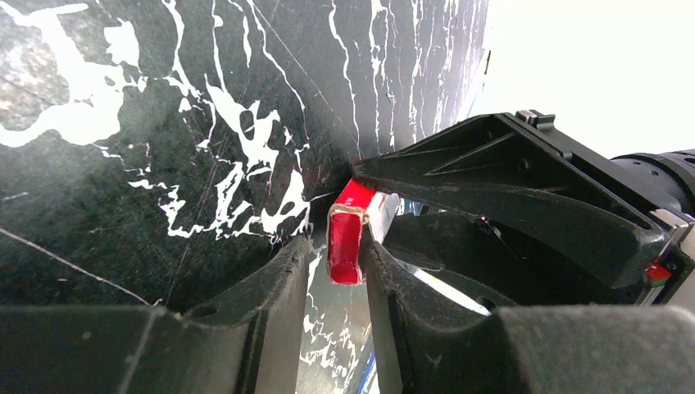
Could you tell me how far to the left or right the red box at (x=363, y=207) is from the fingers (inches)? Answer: Right by 0.5 in
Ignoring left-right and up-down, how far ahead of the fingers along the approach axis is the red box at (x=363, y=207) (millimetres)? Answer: 14 mm
